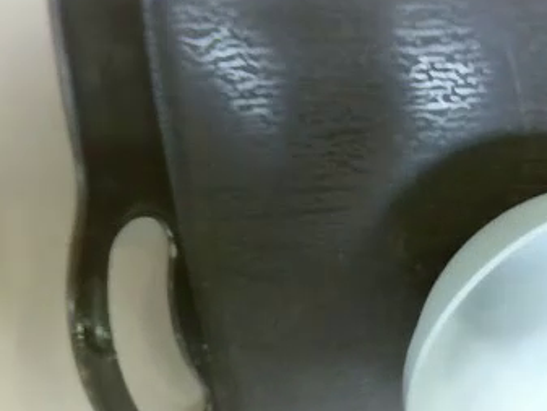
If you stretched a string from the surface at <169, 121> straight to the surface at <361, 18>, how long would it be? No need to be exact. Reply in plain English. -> distance from the surface at <169, 121> to the surface at <361, 18> is roughly 6 cm
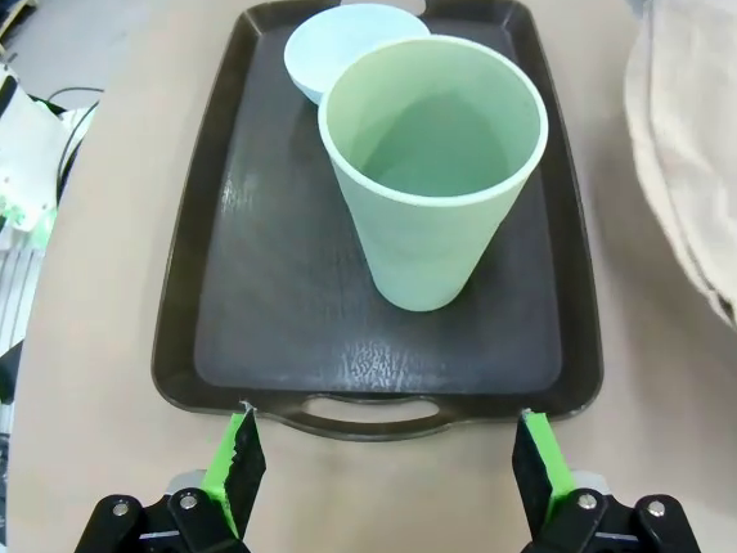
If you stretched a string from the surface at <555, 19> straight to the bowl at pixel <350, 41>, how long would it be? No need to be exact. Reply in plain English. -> distance from the surface at <555, 19> to the bowl at pixel <350, 41> is roughly 24 cm
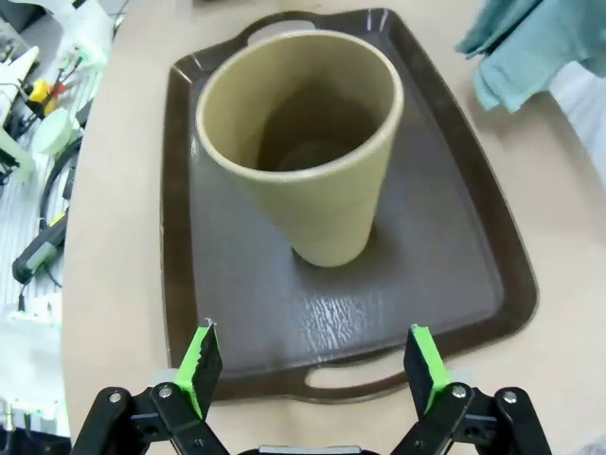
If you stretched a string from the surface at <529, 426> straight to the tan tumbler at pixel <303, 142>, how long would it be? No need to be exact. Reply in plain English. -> distance from the surface at <529, 426> to the tan tumbler at pixel <303, 142> is roughly 21 cm
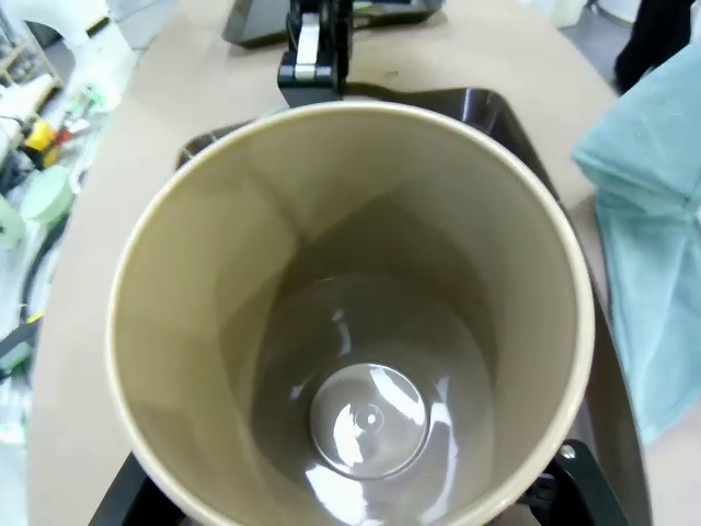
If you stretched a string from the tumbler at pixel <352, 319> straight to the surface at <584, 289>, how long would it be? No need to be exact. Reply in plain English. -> distance from the tumbler at pixel <352, 319> to the surface at <584, 289> is roughly 10 cm
